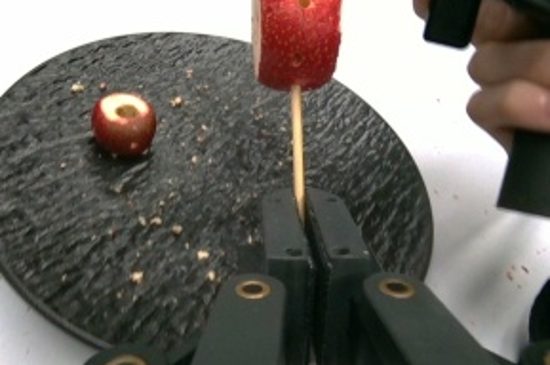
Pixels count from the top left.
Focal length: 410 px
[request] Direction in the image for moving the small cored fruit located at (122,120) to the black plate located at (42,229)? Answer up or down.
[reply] down
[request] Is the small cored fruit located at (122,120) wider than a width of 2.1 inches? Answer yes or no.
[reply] No
